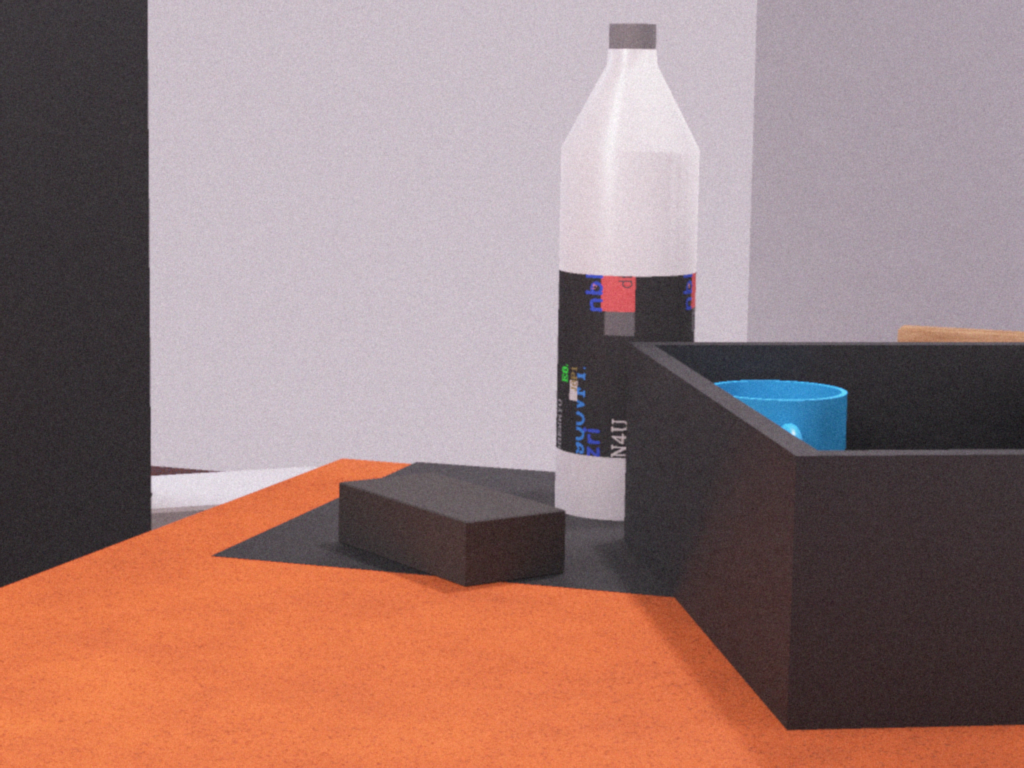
true distance the spot at x=797, y=276 to the box located at x=452, y=528 ... 5.07 metres
distance from camera to the spot at x=806, y=424 ... 1.24 metres
measured depth of the bottle located at x=619, y=261 ... 1.38 metres
depth at the box located at x=452, y=528 ... 1.22 metres
the spot at x=797, y=276 depth (from camera) ... 6.20 metres
measured distance the spot at x=330, y=522 to the bottle located at x=619, y=261 ... 0.24 metres
